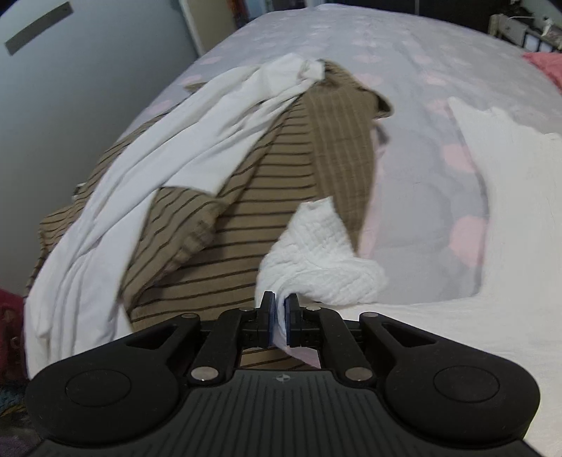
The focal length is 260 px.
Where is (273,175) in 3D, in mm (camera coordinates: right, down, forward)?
(-7, -52, 224)

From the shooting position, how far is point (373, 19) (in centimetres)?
77.6

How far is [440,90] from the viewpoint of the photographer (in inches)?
16.95

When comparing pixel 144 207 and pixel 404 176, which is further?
pixel 404 176

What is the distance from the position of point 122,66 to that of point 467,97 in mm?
1536

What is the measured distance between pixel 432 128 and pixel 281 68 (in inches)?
10.65

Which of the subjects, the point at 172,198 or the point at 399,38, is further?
the point at 399,38

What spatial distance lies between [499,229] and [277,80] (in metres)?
0.347

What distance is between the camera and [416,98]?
0.420m

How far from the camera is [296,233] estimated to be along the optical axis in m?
0.207

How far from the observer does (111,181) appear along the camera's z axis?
0.678ft

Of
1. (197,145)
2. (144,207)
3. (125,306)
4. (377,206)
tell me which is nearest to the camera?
(125,306)

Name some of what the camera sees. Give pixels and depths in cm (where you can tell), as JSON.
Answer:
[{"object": "smooth white garment", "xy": [169, 150], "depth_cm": 20.9}, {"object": "white crinkled garment", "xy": [322, 252]}, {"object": "bedsheet", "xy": [414, 70], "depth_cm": 48.8}, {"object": "brown striped garment", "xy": [245, 218], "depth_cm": 20.6}]

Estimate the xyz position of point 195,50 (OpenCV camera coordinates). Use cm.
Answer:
(-61.1, -129.6, 144.2)

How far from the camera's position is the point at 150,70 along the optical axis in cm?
118.9

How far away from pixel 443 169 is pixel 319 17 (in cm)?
100.8

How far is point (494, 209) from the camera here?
271 millimetres

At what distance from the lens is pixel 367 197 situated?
25.5 cm
